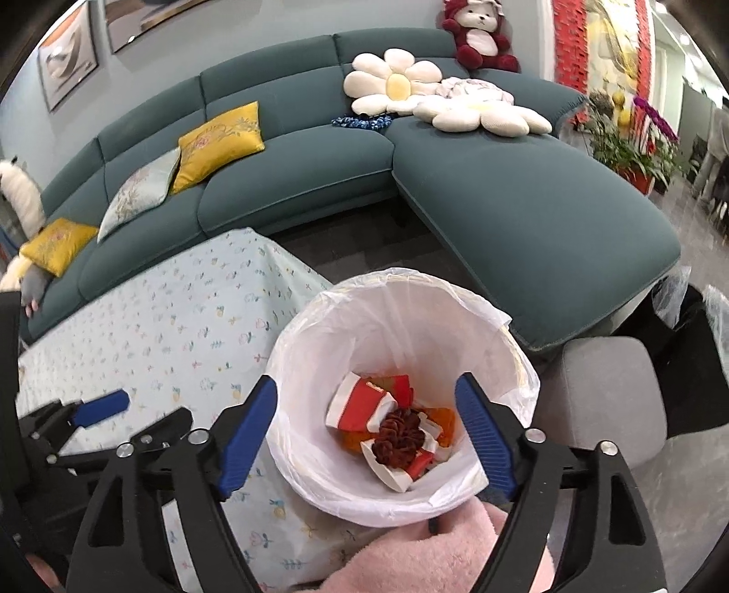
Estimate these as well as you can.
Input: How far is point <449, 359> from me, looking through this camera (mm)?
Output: 373 millimeters from the camera.
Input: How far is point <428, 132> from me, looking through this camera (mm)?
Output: 792 millimeters from the camera.
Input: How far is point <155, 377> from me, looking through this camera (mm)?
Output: 305 millimeters from the camera.
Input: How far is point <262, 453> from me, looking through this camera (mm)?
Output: 233 millimeters from the camera.
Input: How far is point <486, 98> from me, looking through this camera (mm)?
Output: 942 millimeters from the camera.
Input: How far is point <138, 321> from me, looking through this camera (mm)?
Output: 384 millimeters from the camera.
